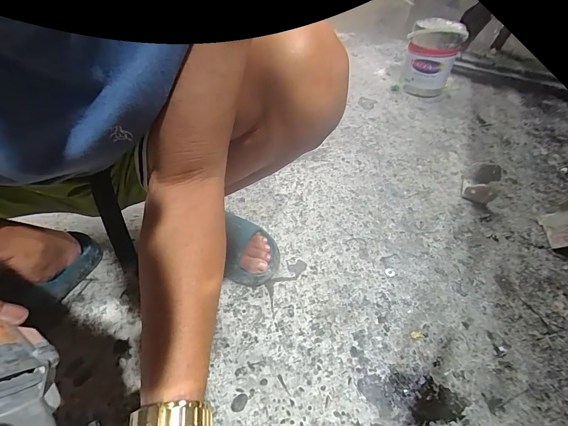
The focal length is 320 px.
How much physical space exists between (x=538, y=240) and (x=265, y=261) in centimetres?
69.8

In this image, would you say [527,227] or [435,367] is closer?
[435,367]

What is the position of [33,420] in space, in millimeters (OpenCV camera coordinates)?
(-148, 123, 189)

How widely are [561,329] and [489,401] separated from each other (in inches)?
8.98

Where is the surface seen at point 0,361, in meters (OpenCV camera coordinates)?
(-0.161, 0.085, 0.181)

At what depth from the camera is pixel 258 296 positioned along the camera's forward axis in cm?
56.3

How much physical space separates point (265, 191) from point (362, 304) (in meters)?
0.341

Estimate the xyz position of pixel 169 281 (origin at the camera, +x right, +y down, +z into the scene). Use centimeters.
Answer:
(-9.1, 5.5, 25.3)

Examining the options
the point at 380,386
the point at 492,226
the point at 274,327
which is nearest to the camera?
the point at 380,386

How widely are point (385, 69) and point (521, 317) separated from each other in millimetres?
1252

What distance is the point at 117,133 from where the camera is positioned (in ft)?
0.881

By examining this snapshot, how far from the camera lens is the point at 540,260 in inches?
28.68

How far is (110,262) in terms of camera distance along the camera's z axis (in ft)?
1.918

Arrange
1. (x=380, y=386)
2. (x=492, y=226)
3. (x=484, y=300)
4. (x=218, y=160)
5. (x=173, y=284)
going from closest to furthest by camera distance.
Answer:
(x=173, y=284)
(x=218, y=160)
(x=380, y=386)
(x=484, y=300)
(x=492, y=226)

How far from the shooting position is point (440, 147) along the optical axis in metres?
1.082

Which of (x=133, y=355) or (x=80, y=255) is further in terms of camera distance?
(x=80, y=255)

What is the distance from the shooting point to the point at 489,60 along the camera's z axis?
1.566 meters

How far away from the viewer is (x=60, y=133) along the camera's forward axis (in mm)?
260

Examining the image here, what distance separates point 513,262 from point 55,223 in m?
0.966

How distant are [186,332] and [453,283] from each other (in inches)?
22.25

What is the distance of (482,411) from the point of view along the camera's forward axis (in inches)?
18.14

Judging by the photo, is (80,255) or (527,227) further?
(527,227)

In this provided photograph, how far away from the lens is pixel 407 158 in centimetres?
95.9
